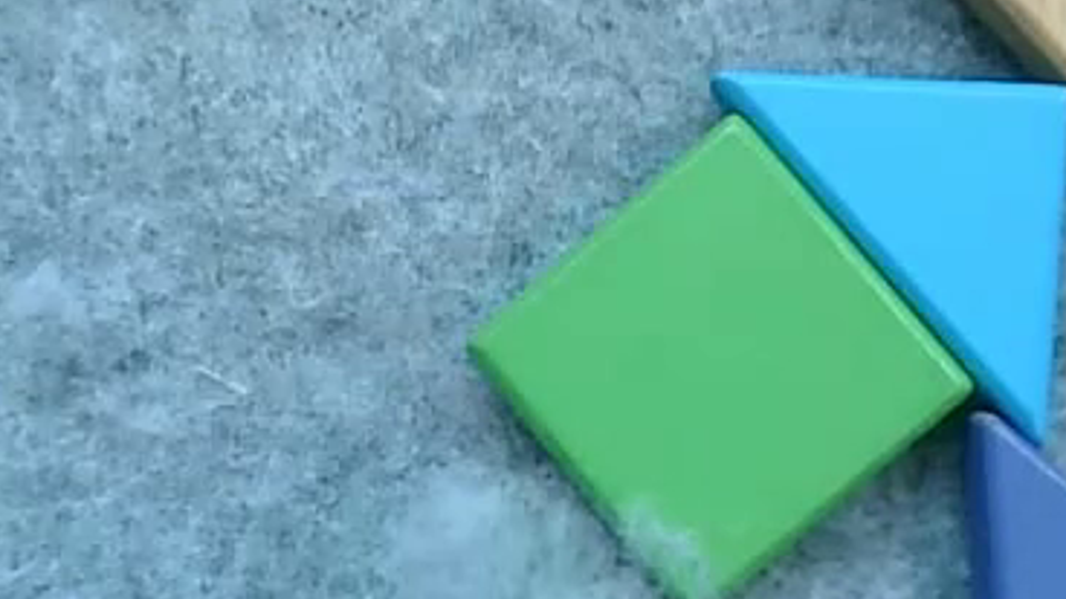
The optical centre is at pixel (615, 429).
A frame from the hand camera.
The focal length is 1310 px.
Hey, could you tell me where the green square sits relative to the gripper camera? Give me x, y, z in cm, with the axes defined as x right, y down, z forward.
[0.9, -0.6, 12.1]
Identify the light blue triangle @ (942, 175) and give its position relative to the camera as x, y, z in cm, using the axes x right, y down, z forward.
[3.0, -2.4, 12.1]
